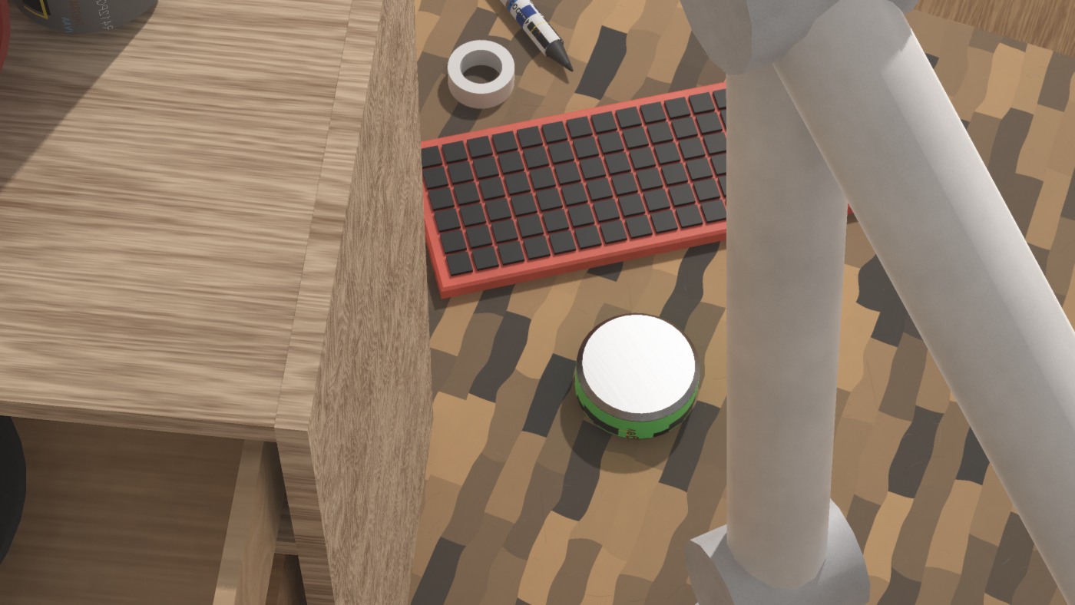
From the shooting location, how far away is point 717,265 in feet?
4.980

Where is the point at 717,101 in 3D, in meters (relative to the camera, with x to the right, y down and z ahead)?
(0.135, -0.150, 1.572)

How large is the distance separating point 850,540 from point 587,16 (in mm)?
583

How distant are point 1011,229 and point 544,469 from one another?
0.603 m

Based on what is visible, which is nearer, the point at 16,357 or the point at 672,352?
the point at 16,357

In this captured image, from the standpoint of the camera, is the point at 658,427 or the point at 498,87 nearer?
the point at 658,427

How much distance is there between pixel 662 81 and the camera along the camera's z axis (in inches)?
63.06

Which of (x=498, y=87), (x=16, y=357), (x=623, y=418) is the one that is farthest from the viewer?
(x=498, y=87)

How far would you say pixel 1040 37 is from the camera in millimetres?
2728

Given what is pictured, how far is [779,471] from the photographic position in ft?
3.609

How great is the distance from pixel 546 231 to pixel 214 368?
2.297 ft

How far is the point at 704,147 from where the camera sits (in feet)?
5.099

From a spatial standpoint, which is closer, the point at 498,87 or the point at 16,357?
the point at 16,357

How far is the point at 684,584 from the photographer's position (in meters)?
1.390

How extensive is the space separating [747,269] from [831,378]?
9.9cm

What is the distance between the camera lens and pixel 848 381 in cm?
147.1

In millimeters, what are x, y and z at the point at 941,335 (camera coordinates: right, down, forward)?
(170, 14, 883)

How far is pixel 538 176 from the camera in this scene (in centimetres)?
153.4

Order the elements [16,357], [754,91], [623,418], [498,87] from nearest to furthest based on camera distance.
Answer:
1. [16,357]
2. [754,91]
3. [623,418]
4. [498,87]

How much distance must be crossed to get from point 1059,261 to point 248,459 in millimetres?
847

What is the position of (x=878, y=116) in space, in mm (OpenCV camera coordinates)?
(140, -76, 861)

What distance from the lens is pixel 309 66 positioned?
90.8 cm

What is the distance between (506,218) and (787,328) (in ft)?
1.730
